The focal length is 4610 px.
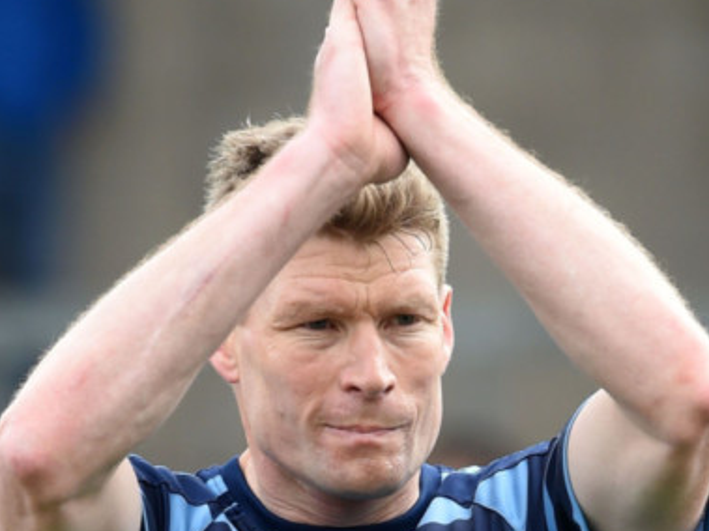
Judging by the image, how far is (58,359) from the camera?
6753 mm

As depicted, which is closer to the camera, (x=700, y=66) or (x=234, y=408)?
(x=234, y=408)

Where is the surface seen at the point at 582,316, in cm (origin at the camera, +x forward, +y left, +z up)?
(685, -34, -8)

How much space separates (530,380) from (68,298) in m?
2.26

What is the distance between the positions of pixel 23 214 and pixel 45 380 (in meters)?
11.7

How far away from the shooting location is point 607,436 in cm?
710

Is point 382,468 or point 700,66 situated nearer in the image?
point 382,468

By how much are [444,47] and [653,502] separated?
14.6m

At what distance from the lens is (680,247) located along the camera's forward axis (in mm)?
22616

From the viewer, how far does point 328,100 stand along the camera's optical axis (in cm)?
704

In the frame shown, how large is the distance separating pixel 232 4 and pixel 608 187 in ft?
7.32

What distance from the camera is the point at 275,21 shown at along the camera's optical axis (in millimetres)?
21387

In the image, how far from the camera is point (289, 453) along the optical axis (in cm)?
722

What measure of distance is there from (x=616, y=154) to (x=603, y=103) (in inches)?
10.0

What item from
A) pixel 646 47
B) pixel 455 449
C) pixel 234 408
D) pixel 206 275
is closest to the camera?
pixel 206 275

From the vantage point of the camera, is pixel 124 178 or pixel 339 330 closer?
pixel 339 330

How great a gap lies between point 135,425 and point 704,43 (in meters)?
16.1

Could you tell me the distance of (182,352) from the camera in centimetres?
675

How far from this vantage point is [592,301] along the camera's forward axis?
6846 mm

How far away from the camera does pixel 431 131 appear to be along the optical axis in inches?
278

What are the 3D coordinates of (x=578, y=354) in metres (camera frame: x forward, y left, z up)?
(6.90, -0.34, -0.13)

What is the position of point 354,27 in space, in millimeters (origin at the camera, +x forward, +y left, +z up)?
(7174, 0, 371)

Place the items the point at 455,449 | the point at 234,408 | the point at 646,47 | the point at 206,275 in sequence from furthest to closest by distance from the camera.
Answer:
the point at 646,47
the point at 234,408
the point at 455,449
the point at 206,275
